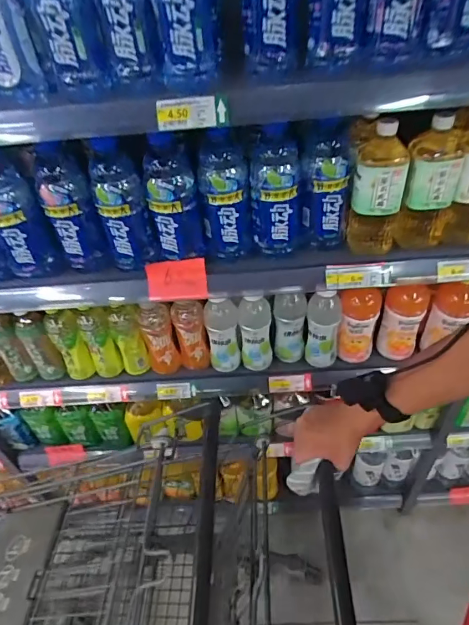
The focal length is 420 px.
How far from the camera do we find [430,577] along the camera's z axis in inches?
50.81

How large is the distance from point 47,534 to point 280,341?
0.557 m

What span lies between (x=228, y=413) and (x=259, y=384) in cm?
17.0

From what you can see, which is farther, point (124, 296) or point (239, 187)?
point (124, 296)

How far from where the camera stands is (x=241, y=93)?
1.783 feet

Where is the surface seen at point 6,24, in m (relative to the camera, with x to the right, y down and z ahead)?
(-0.289, -0.365, 0.533)

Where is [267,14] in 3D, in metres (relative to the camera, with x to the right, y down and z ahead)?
(0.040, -0.362, 0.510)

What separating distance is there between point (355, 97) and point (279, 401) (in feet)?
2.402

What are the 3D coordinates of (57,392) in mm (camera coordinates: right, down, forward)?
(-413, 185, 979)

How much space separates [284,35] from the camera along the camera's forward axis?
20.91 inches

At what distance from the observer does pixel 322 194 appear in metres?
0.691

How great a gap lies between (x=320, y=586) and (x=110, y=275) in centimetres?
115.8

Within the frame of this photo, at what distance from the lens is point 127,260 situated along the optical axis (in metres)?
0.750

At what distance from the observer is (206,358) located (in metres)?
0.968

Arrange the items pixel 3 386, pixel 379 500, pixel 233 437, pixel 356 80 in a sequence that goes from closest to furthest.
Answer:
pixel 356 80 < pixel 3 386 < pixel 233 437 < pixel 379 500

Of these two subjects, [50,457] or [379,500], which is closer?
[50,457]

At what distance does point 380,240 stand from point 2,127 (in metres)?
0.619

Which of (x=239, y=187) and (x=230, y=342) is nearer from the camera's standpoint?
(x=239, y=187)

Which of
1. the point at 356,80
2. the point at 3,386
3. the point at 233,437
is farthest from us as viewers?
the point at 233,437

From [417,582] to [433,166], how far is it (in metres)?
1.261

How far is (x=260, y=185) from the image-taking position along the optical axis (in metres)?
0.669

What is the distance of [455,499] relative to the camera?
4.688 ft

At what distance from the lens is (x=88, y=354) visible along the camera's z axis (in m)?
0.943
